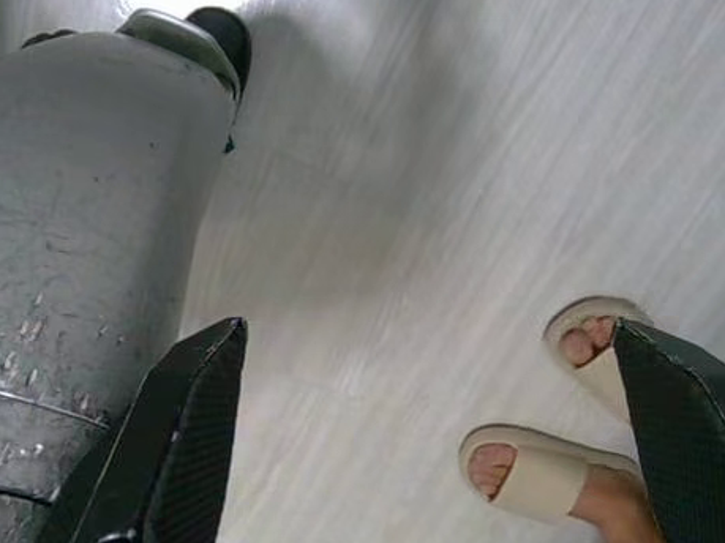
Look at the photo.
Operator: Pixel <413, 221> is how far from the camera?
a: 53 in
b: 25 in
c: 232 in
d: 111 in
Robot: b
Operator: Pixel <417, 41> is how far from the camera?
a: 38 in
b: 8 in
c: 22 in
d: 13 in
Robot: c
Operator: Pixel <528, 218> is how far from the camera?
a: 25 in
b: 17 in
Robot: a
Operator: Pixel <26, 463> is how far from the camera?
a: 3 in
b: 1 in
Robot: a
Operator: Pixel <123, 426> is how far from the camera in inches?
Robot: 3 in.
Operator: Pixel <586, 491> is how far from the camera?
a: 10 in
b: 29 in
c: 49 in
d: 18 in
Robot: b
